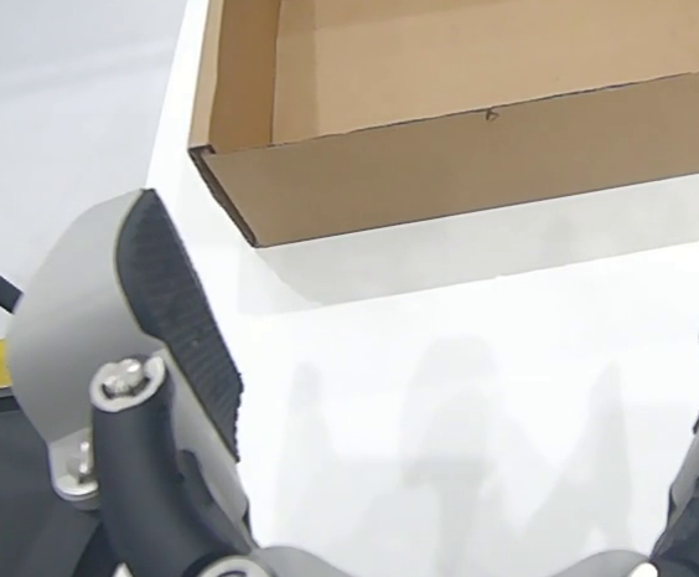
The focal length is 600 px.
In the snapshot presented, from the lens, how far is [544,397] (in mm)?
211

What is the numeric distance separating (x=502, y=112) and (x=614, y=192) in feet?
0.26

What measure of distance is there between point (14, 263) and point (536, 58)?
1.09 metres

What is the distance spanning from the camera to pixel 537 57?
0.979ft

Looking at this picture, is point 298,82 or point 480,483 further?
point 298,82

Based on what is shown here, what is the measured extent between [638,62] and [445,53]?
4.03 inches

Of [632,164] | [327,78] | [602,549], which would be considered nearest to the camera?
[602,549]

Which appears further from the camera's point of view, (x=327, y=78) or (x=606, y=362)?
(x=327, y=78)

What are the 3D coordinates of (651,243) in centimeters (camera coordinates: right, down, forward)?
(12.3, -1.7, 23.0)

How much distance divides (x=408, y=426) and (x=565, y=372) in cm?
6.0

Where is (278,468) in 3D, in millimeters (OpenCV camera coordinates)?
(-24, 62, 219)

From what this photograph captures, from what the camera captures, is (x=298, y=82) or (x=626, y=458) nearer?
(x=626, y=458)

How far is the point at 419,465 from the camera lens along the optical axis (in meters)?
0.21

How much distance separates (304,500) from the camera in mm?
212

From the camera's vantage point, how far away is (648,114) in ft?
0.67

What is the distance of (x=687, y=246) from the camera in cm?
22.7

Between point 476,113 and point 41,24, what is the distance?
64.06 inches

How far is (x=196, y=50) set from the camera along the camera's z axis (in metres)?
0.34

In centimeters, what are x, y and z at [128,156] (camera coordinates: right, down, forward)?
(-44.3, -26.3, 121.1)

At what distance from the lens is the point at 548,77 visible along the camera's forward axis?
0.952 ft

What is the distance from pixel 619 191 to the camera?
0.801 ft

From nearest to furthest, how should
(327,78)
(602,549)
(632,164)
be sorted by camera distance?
(602,549)
(632,164)
(327,78)

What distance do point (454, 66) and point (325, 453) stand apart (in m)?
0.21
